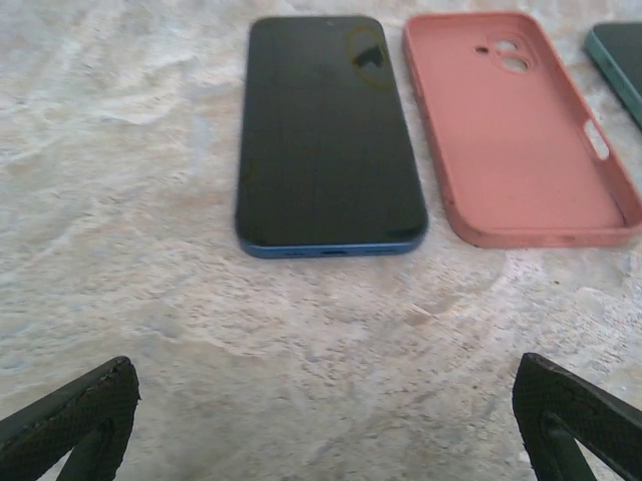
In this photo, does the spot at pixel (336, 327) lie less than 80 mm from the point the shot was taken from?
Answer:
No
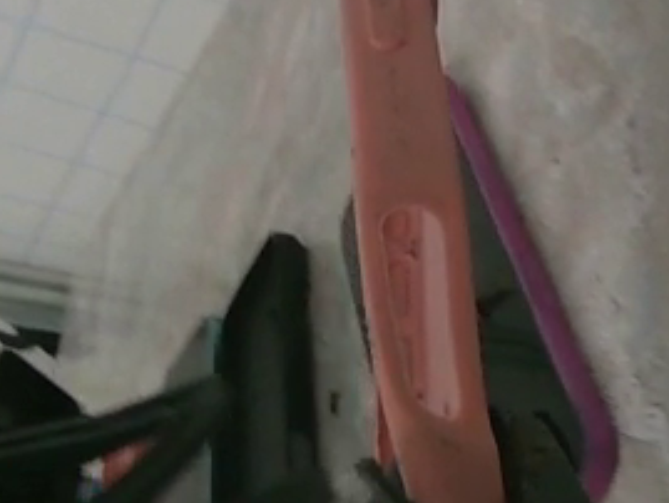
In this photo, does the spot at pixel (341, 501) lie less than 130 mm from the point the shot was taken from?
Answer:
No
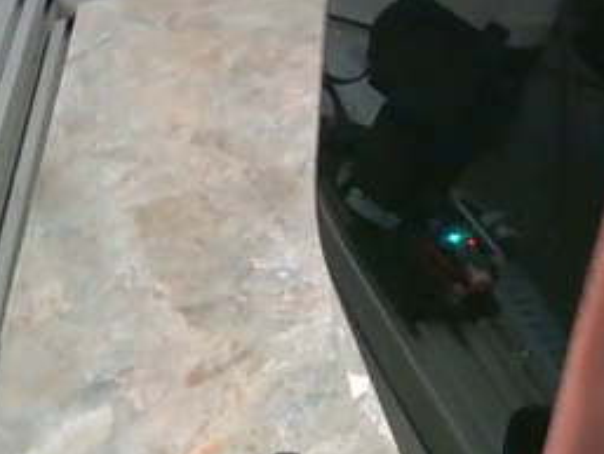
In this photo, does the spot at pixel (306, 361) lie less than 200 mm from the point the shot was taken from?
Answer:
No
